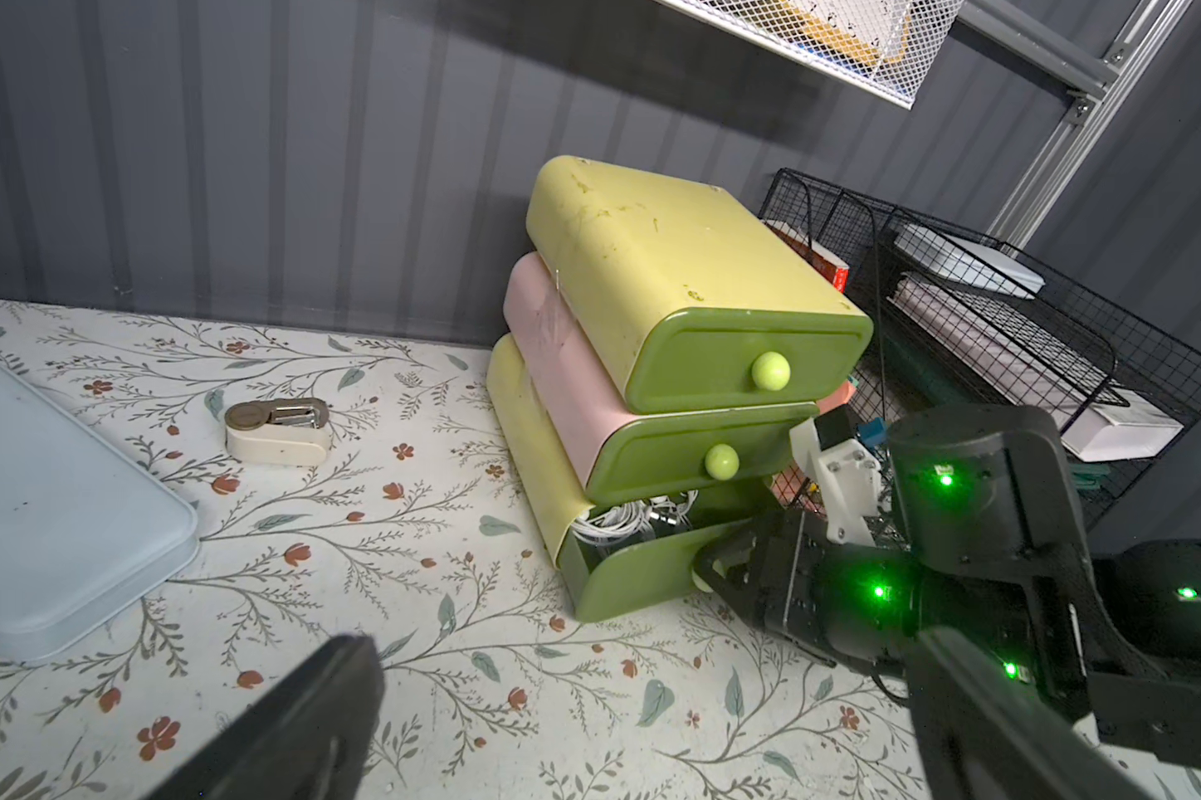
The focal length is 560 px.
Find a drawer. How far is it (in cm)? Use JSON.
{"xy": [682, 284], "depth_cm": 31.8}
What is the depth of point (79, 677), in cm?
27.5
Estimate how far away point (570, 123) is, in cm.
53.4
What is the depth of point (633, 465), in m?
0.361
